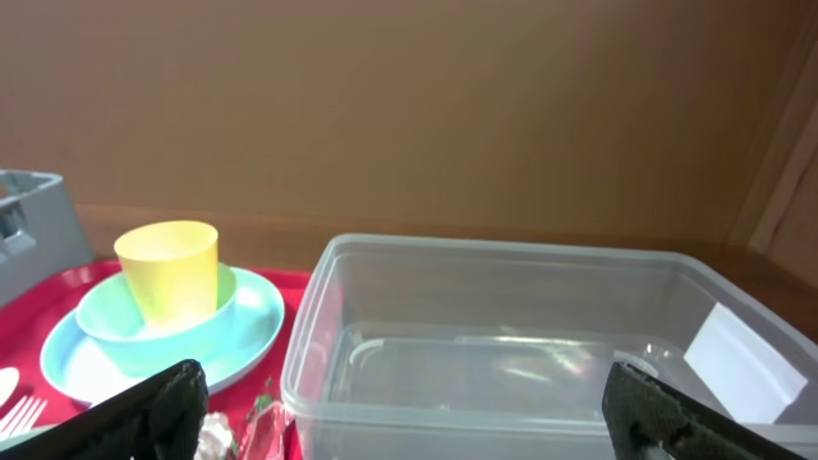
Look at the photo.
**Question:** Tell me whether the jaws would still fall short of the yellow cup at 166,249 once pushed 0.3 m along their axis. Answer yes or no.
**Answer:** No

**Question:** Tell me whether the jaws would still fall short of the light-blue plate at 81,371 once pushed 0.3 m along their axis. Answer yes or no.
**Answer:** No

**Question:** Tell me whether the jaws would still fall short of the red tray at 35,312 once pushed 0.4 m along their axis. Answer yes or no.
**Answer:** No

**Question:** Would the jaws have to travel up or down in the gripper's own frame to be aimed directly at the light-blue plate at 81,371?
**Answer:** Down

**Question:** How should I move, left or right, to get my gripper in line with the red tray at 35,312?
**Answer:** Left

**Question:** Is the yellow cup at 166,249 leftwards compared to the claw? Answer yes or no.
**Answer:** Yes

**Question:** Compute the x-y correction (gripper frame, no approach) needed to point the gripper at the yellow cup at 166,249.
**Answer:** Left: 0.197 m; down: 0.085 m

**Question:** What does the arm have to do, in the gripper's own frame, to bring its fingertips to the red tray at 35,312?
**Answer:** Left: 0.345 m; down: 0.158 m; forward: 0.240 m

